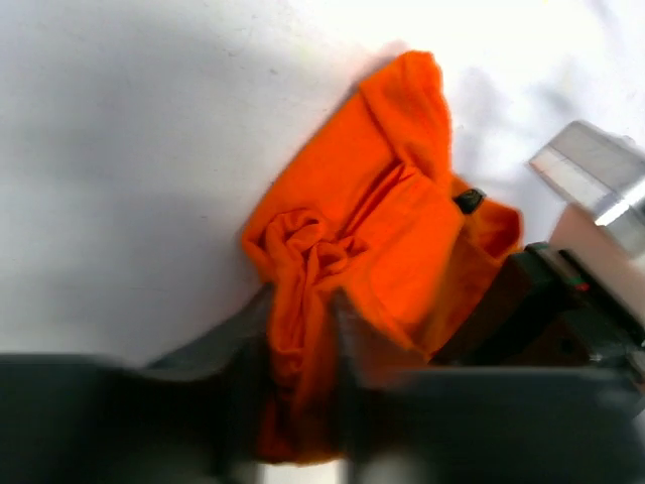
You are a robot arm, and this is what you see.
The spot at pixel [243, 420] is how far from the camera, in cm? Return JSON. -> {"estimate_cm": 7.1}
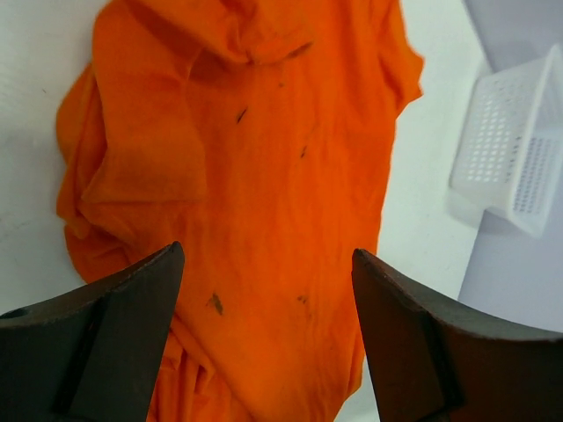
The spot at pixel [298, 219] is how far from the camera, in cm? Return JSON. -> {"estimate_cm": 32.9}
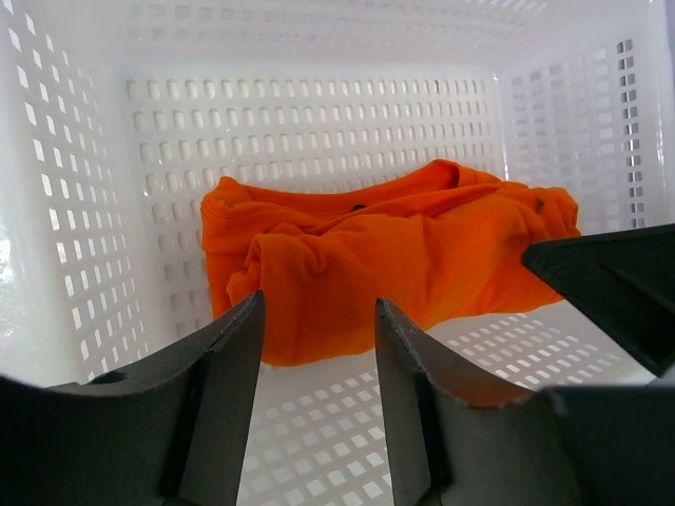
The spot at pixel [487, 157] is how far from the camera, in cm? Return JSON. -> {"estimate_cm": 32.2}
